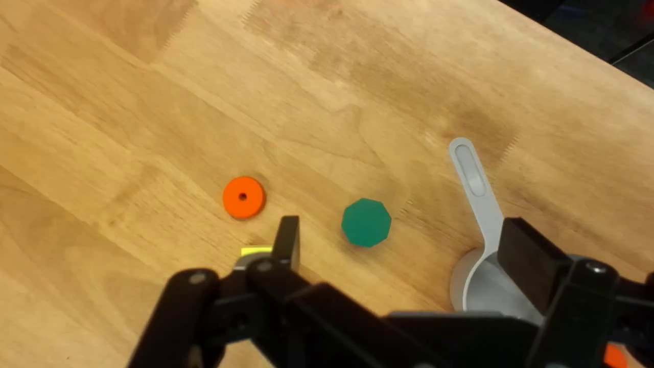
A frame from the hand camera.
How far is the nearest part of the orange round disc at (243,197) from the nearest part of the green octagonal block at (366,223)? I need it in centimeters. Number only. 7.2
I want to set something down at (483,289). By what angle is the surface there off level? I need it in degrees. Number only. 0
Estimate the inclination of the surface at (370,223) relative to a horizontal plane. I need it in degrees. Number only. 7
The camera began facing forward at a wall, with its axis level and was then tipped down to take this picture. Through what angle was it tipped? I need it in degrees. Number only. 84
